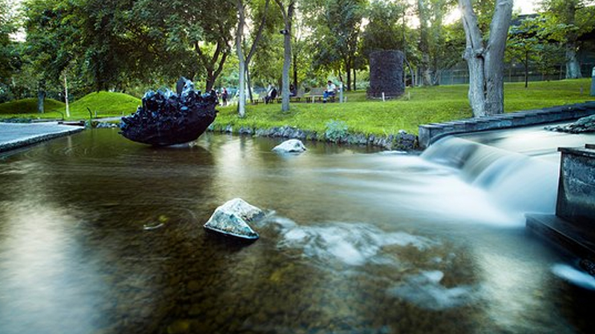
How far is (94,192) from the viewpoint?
7969mm

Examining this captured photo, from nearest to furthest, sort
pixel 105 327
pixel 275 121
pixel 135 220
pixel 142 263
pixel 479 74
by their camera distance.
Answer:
pixel 105 327
pixel 142 263
pixel 135 220
pixel 479 74
pixel 275 121

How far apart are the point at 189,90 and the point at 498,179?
39.5 ft

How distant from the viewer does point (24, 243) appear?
515 cm

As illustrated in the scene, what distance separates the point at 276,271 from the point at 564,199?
144 inches

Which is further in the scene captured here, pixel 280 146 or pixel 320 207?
pixel 280 146

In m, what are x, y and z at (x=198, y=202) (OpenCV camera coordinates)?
(-1.79, 0.64, 7.23)

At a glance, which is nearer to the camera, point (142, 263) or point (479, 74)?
point (142, 263)

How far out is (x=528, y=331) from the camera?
3096 millimetres

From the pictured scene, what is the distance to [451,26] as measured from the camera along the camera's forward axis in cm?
3619

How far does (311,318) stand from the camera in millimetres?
3309

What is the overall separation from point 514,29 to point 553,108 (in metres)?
21.1

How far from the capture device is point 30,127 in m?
21.3

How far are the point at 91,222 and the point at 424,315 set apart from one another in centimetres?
491

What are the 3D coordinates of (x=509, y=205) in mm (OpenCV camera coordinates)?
(3398, 617, 6414)

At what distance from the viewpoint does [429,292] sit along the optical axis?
3695mm

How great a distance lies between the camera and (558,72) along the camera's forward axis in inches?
1622

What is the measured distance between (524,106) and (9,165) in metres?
18.7

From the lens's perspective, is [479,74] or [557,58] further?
[557,58]

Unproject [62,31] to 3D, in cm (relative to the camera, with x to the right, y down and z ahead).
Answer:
(-1517, -876, 2589)

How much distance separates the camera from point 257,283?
392cm

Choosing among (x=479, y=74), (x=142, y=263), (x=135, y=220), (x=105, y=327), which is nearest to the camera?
(x=105, y=327)

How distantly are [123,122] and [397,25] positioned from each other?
27.4m
